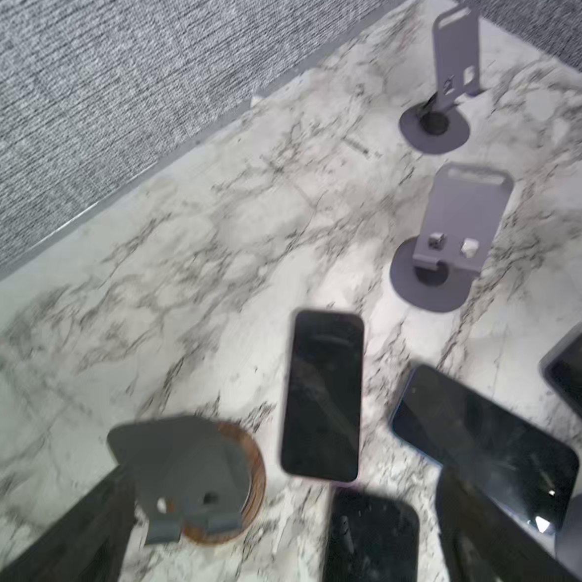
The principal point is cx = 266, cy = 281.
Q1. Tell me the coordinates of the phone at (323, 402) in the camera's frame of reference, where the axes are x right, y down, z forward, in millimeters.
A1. 41, 97, 309

